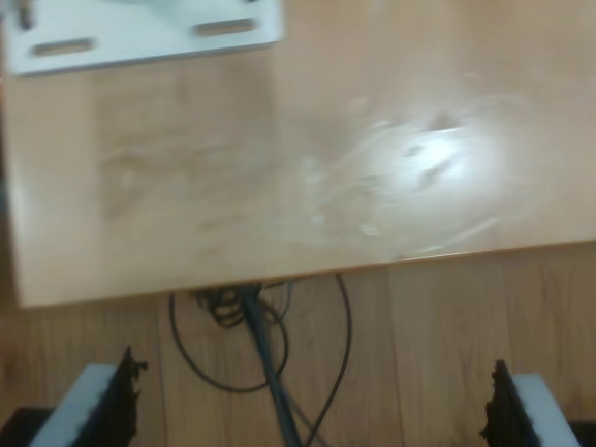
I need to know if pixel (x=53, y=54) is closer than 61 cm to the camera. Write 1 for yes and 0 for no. 1
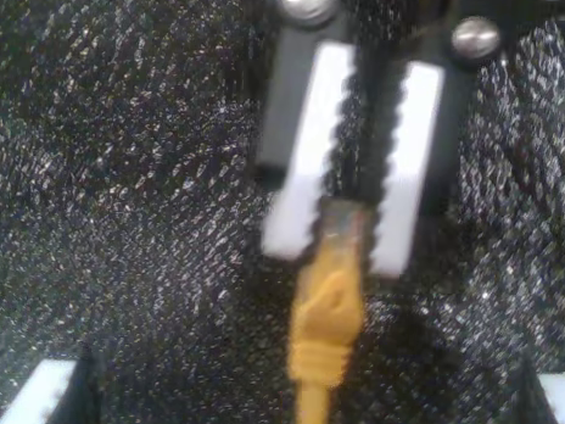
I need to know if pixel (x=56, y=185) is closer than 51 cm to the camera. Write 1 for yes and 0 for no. 1
